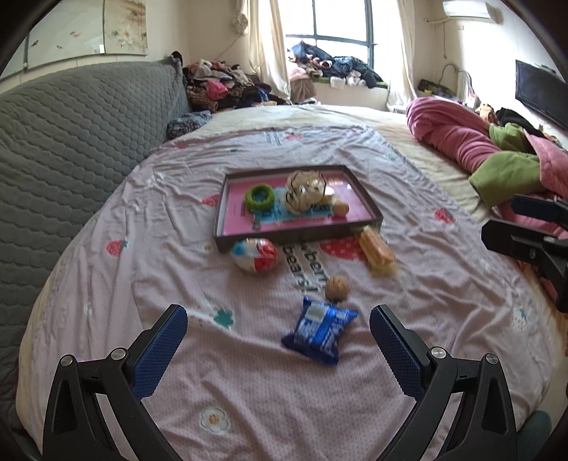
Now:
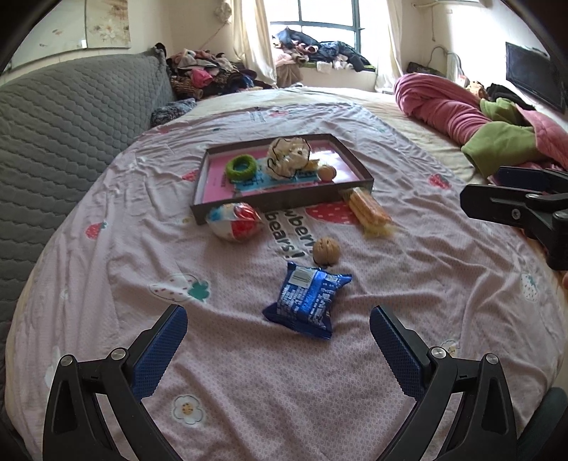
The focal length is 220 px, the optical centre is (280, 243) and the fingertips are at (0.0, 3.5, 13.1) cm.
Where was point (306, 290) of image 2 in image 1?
[319, 324]
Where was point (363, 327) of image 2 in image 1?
[364, 355]
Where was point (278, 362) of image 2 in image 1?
[292, 382]
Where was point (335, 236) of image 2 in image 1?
[345, 273]
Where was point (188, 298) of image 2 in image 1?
[216, 326]
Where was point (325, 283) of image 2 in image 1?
[335, 319]
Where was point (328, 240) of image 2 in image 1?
[340, 279]
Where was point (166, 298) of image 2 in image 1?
[195, 324]
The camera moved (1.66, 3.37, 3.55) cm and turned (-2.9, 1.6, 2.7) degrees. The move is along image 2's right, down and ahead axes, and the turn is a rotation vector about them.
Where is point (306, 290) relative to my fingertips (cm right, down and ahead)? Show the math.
In image 1: (319, 324)
Lens distortion: too large to triangulate
Estimated depth ≈ 20.6 cm
Right of the camera = (x − centre x) × depth ÷ focal length = (306 − 280) × 20.6 ÷ 220 = 2.4 cm
Down from the camera = (y − centre y) × depth ÷ focal length = (290 − 243) × 20.6 ÷ 220 = 4.4 cm
Offset = (right, down, depth) − fingertips = (2.4, 4.4, 20.6) − (0.0, 3.5, 13.1) = (2.4, 0.9, 7.5) cm
If I closed now, would that point be between the fingertips? no
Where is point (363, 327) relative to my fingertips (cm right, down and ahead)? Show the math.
In image 1: (364, 355)
Lens distortion: too large to triangulate
Estimated depth ≈ 18.7 cm
Right of the camera ≈ 7.8 cm
Down from the camera ≈ 7.9 cm
Offset = (right, down, depth) − fingertips = (7.8, 7.9, 18.7) − (0.0, 3.5, 13.1) = (7.8, 4.4, 5.6) cm
If I closed now, would that point be between the fingertips? no
